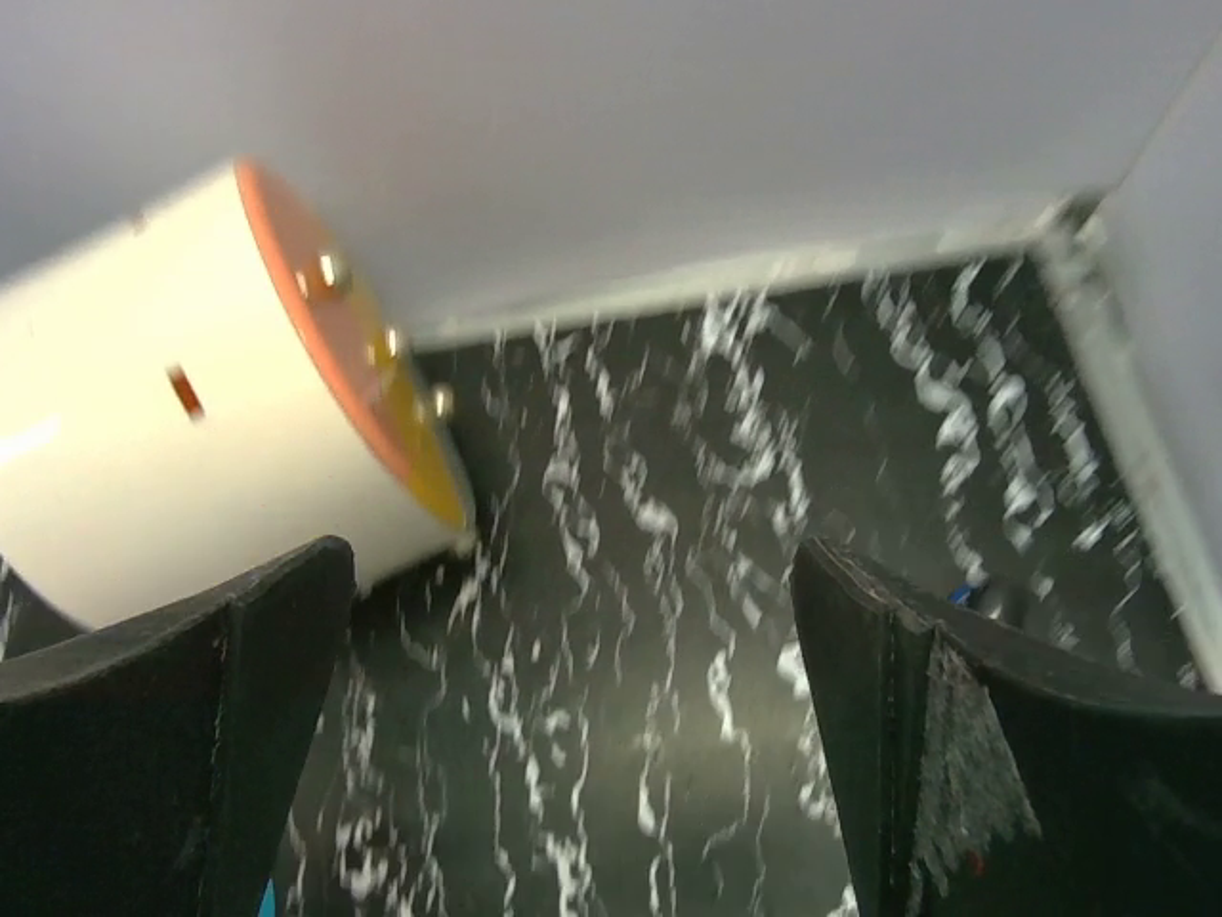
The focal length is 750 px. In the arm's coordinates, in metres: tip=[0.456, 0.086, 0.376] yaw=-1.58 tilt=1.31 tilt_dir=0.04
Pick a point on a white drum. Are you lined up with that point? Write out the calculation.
White drum: at (214, 409)
Spot straight below the gripper: (693, 724)
Error right in the picture ≈ -0.187 m
Error up in the picture ≈ 0.113 m
Picture right, in the arm's axes = (cos(yaw), sin(yaw)) = (cos(-1.58), sin(-1.58)) = (-0.009, -1.000)
Picture up, in the arm's axes = (-sin(yaw), cos(yaw)) = (1.000, -0.009)
Move = error right × picture right + error up × picture up = -0.187 × (-0.009, -1.000) + 0.113 × (1.000, -0.009) = (0.115, 0.186) m
Target = tip + move = (0.456, 0.086) + (0.115, 0.186) = (0.571, 0.272) m
Distance to move = √(0.115² + 0.186²) = 0.219 m
Lined up (within 0.02 m)? 0.219 ≥ 0.02, so no
